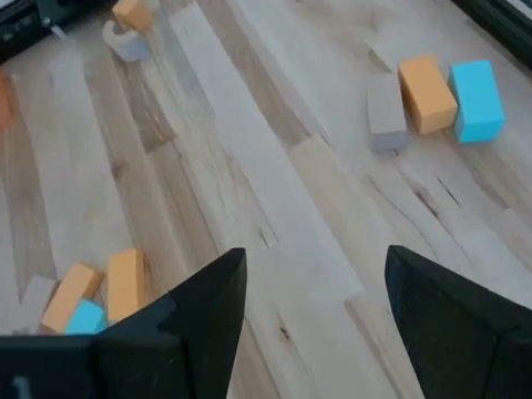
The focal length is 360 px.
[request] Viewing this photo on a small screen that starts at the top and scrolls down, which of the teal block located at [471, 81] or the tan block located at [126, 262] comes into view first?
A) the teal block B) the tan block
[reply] A
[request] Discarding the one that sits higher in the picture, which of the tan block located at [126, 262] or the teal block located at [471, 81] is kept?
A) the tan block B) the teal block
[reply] A
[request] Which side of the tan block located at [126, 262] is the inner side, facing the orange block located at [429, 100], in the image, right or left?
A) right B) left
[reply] A
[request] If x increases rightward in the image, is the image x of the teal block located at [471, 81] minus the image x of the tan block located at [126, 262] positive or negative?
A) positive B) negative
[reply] A
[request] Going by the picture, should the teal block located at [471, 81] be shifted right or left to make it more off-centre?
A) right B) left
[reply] A
